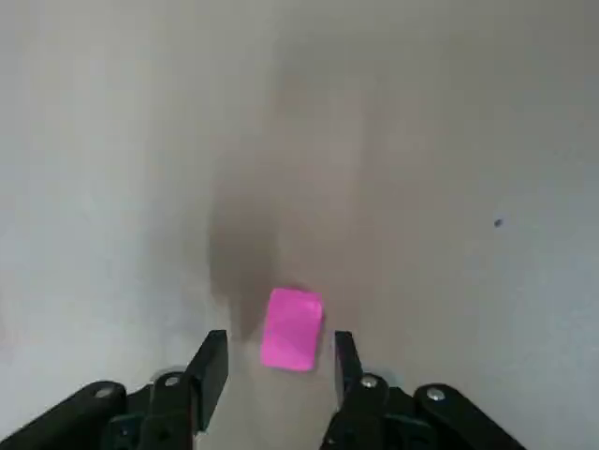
<question>For the TCP to reach the pink rectangular block, what translation is needed in the TCP frame? A rough figure will do.</question>
<answer>5 mm to the right, then 13 mm up, then 4 mm forward</answer>
